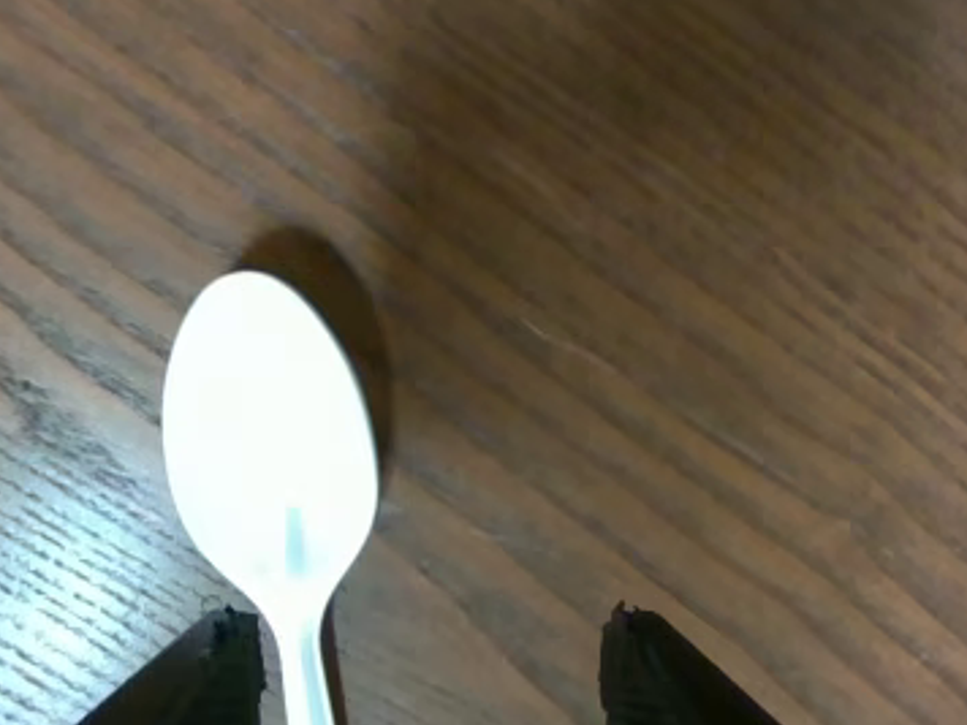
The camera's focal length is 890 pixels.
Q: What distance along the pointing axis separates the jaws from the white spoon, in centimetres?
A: 6.7 cm.
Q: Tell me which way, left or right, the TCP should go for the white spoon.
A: Left.
